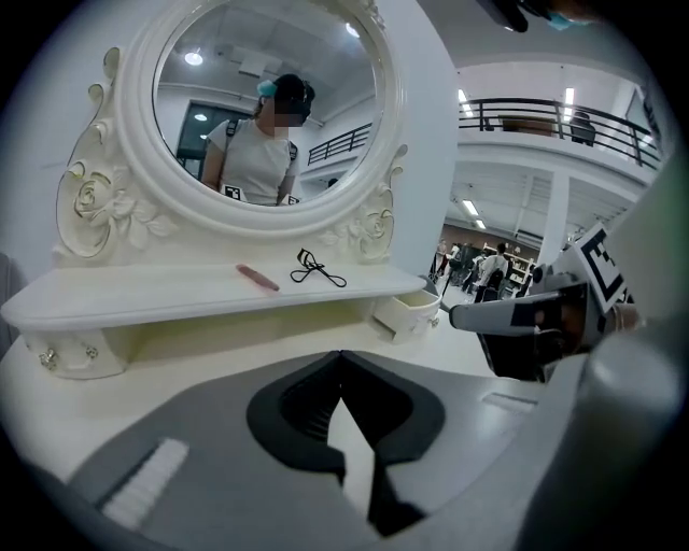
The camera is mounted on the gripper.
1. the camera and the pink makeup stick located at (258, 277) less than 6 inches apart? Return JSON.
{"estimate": false}
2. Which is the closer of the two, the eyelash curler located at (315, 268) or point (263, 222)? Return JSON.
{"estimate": "point (263, 222)"}
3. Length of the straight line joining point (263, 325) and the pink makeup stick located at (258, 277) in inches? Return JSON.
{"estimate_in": 4.0}
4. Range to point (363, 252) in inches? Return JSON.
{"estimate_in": 15.2}
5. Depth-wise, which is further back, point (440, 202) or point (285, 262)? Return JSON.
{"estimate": "point (440, 202)"}
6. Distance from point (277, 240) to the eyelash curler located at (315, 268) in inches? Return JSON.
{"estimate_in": 3.1}
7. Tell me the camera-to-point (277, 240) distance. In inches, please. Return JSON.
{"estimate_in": 9.8}
